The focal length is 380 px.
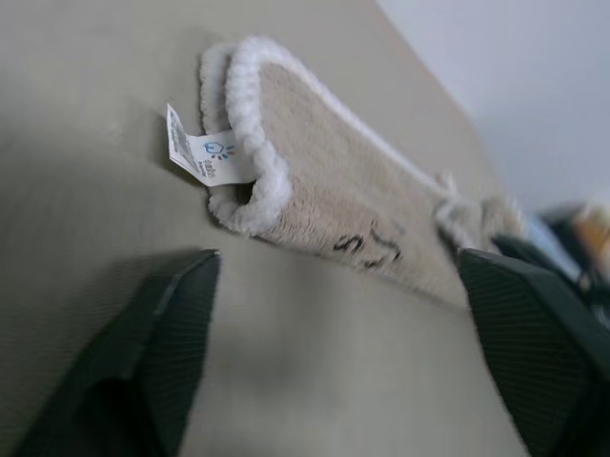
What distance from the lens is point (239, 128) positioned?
0.396ft

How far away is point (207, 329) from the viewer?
88mm

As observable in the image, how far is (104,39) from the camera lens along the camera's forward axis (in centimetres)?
11.3

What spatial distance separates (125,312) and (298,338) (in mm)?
71

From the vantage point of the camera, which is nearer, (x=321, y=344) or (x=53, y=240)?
(x=53, y=240)

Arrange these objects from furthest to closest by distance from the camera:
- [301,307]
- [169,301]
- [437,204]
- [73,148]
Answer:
[437,204]
[301,307]
[73,148]
[169,301]

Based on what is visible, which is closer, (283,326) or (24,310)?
(24,310)

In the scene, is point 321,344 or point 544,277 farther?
point 321,344

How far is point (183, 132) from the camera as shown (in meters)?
0.12

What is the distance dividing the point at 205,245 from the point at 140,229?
0.064 ft

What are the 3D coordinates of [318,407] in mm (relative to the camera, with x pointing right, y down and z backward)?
(5, 59, -124)

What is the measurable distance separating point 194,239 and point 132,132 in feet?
0.12

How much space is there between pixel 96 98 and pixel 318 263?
9.3cm

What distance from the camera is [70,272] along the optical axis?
0.268 feet

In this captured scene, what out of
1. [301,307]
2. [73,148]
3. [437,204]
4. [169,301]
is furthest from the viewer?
[437,204]

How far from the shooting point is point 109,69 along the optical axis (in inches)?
4.33

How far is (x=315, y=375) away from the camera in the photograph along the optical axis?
12.7 centimetres

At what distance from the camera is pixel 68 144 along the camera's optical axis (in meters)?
0.09

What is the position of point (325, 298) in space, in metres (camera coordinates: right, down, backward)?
(0.008, 0.026, -0.146)

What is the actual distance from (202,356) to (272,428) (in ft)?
0.12

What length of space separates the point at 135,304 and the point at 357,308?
107 mm

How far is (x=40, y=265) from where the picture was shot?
0.08 m

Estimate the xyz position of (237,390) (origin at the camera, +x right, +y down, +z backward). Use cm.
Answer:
(-1.8, 4.3, -10.0)
